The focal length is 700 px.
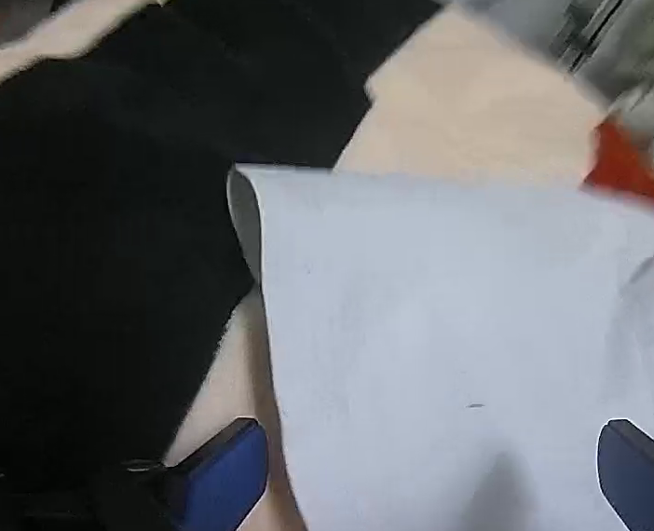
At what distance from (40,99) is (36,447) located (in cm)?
9.7

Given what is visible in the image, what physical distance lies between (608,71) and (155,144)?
121.7 centimetres

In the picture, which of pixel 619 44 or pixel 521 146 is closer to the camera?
pixel 521 146

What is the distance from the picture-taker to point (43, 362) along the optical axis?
13.9cm

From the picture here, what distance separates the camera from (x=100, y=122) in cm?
18.5

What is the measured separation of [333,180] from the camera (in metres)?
0.205

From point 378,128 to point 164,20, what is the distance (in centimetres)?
9.2

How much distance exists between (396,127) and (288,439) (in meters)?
0.152

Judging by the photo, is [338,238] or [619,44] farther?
[619,44]

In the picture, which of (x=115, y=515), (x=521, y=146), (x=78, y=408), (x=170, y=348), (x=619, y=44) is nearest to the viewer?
(x=115, y=515)

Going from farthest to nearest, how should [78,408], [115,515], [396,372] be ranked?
[396,372], [78,408], [115,515]

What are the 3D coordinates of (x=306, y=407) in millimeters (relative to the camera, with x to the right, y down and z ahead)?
(-5, 34, 165)

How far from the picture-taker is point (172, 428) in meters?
0.150

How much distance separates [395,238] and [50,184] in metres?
0.100

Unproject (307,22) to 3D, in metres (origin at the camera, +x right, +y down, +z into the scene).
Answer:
(-0.010, -0.101, 0.278)

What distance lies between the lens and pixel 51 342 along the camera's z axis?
0.143 metres

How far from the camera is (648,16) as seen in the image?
1150 mm

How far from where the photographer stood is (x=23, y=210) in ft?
0.508

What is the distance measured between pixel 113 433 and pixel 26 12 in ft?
4.878

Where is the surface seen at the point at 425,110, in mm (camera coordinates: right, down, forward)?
(41, -67, 291)

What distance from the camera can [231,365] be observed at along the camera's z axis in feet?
0.553

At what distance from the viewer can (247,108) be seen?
224 mm
